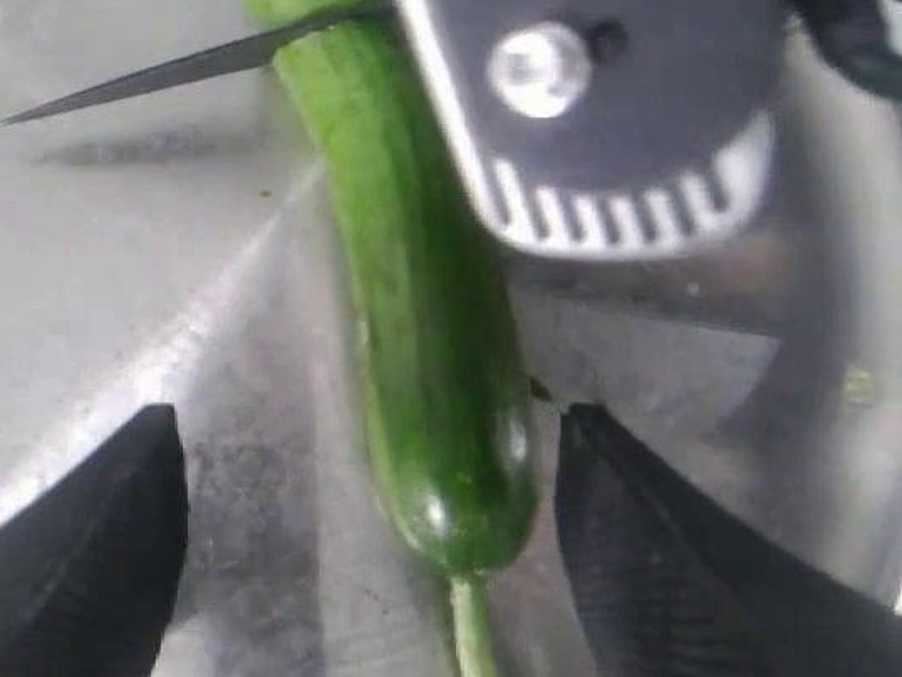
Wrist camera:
Looking down the gripper's axis, the fingertips are behind the vegetable at x=416, y=315 by 0.4 inches.
Compared with the fingertips, the knife at x=190, y=67 sits off to the side by 1.4 inches left.
The remaining forward travel before the fingers are even with the knife at x=190, y=67 is 2.5 inches.
Relative to where the gripper currently aims, the vegetable at x=416, y=315 lies 0.2 inches right and 0.8 inches up.
